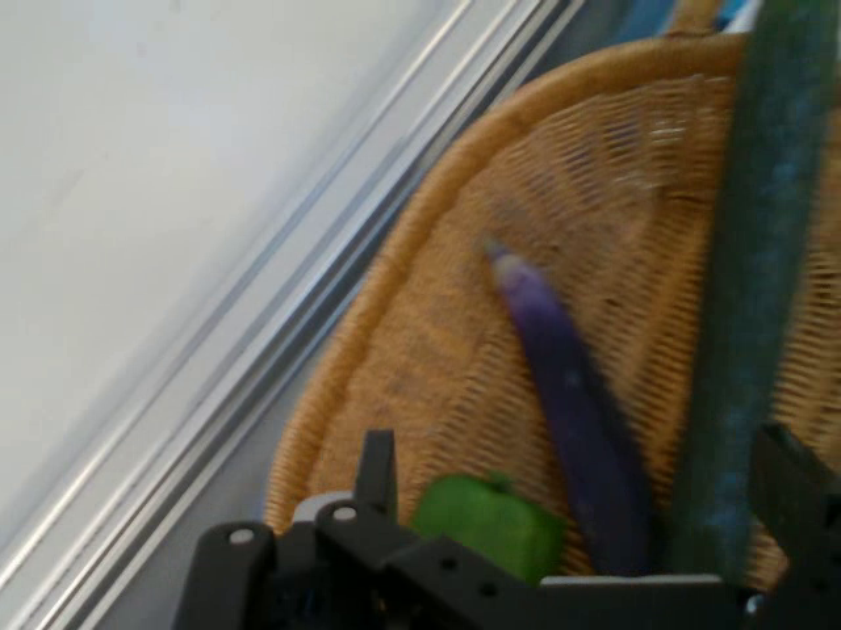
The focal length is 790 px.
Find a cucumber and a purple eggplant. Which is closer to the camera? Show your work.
Cucumber: pixel (783, 97), depth ~ 31.5 cm
Purple eggplant: pixel (609, 488), depth ~ 36.4 cm
Compare the depths: 31.5 < 36.4
Closer: cucumber
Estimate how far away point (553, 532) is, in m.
0.36
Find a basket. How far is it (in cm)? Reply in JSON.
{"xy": [591, 171], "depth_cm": 42.4}
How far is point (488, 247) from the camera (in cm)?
42.5
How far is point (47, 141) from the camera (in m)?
0.43
